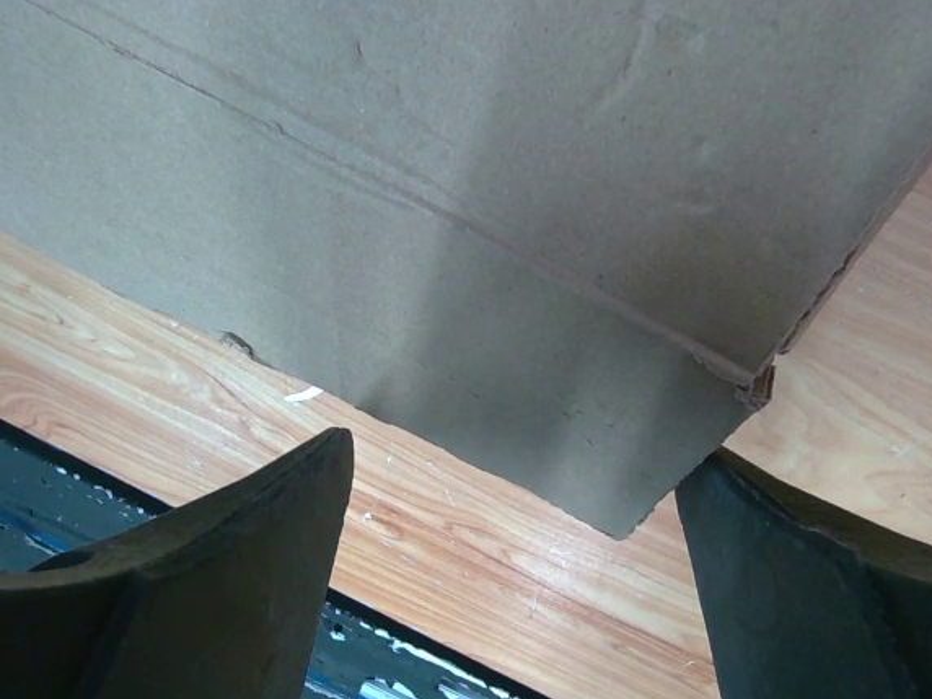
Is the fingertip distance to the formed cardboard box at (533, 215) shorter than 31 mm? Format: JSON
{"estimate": false}
